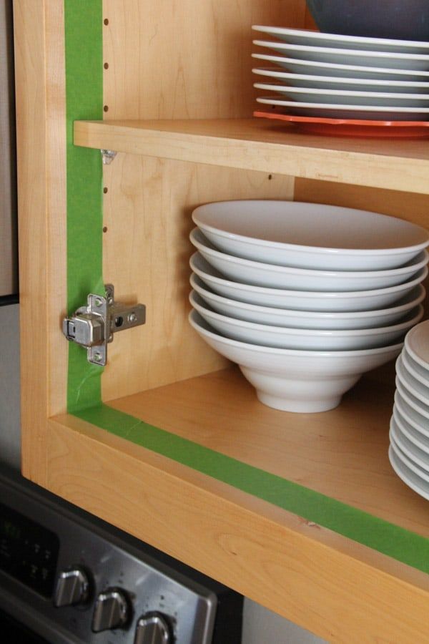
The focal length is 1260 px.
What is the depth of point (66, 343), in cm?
97.5
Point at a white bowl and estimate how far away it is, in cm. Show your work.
Position in the image: (303, 333)
Endpoints: (194, 308), (402, 338)
Size in pixels = sqrt((402 - 194)**2 + (338 - 308)**2) = 210 px
True size ~ 16.1 cm
Depth = focal length * true size / size in pixels = 1260 * 16.1 / 210 = 96.6 cm
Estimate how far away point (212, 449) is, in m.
0.937
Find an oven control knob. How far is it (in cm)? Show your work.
Position in the image: (111, 610)
Endpoints: (98, 632), (123, 590)
Size in pixels = sqrt((123 - 98)**2 + (632 - 590)**2) = 49 px
True size ~ 4.6 cm
Depth = focal length * true size / size in pixels = 1260 * 4.6 / 49 = 118.3 cm
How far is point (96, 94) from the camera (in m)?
0.948
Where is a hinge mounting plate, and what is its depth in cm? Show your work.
Position in the image: (101, 323)
Endpoints: (70, 341), (143, 304)
Size in pixels = sqrt((143 - 70)**2 + (341 - 304)**2) = 82 px
True size ~ 6.4 cm
Depth = focal length * true size / size in pixels = 1260 * 6.4 / 82 = 98.3 cm
